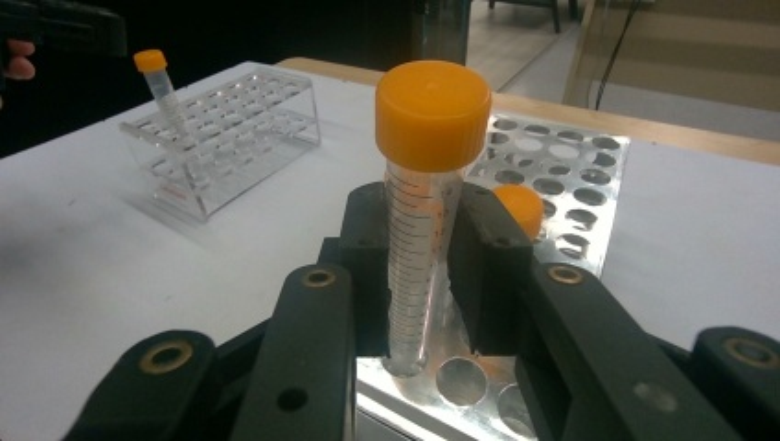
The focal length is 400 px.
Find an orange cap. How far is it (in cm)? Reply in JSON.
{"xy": [453, 101], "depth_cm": 6.3}
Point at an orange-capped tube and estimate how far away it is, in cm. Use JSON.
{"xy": [414, 124], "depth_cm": 6.2}
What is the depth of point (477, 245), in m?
0.079
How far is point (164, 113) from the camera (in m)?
0.340
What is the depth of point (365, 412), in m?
0.168
